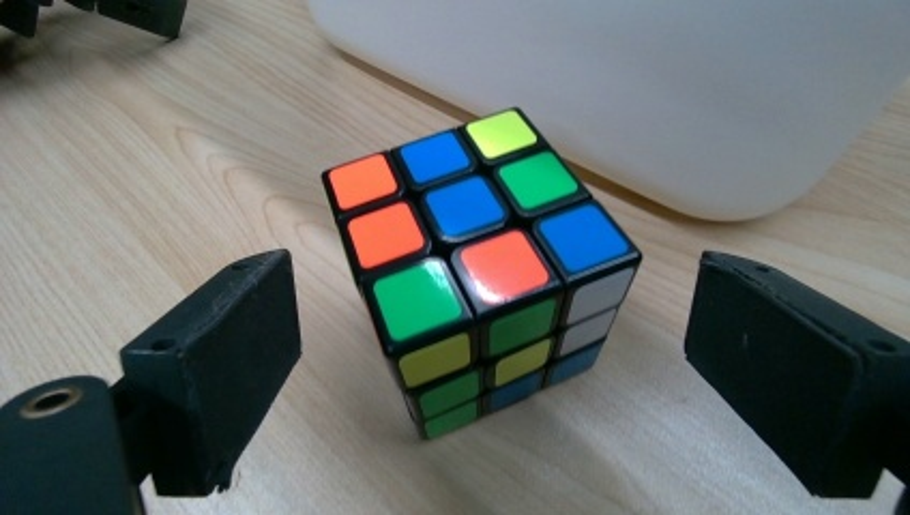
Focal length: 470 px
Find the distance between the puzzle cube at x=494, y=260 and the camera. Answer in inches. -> about 3.8in
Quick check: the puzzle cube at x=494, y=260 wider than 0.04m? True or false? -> true
